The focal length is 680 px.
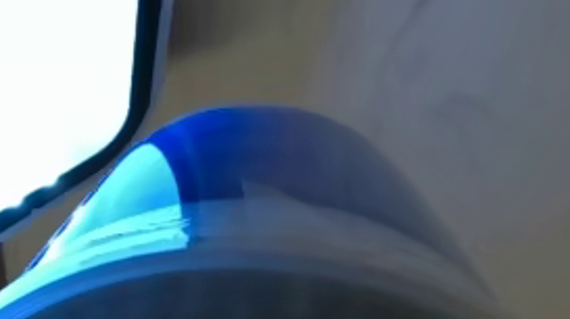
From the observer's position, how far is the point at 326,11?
0.191 m

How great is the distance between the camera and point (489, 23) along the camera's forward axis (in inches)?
7.09

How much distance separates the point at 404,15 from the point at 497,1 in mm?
23

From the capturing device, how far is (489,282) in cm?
23.1

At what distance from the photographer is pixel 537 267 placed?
0.221 metres

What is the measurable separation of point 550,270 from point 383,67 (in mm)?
87

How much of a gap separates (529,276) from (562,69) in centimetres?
7.5

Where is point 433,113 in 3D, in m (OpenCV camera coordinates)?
(0.042, -0.013, 0.200)

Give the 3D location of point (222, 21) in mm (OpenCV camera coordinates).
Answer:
(-19, -40, 201)

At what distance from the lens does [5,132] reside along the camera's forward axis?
0.402 feet

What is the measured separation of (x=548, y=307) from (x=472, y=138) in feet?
0.232

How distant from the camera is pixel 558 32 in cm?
17.6

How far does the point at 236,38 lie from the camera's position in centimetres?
20.3

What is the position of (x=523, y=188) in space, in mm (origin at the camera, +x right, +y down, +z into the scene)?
(69, 9, 205)

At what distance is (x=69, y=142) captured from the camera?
139mm

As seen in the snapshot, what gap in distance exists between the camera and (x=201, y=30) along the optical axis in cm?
20.5

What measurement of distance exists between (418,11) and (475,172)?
0.174 ft
